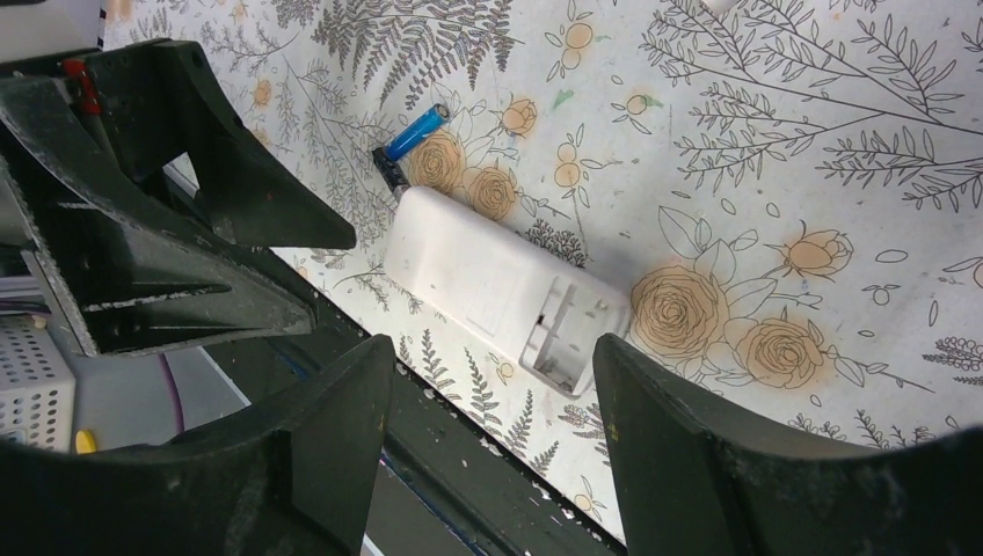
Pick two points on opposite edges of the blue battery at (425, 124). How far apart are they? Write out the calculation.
True size: about 4.2 cm
Opposite edges: (388, 155), (446, 108)
Size in the image = sqrt((446 - 388)^2 + (155 - 108)^2) = 75 px
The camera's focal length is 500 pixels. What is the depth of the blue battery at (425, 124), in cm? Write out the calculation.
Depth = focal length * true size / size in the image = 500 * 4.2 / 75 = 28.0 cm
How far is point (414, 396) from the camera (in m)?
0.296
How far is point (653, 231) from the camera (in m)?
0.211
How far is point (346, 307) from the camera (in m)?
0.325
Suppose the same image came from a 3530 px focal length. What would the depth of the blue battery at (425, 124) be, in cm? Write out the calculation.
Depth = focal length * true size / size in the image = 3530 * 4.2 / 75 = 197.7 cm
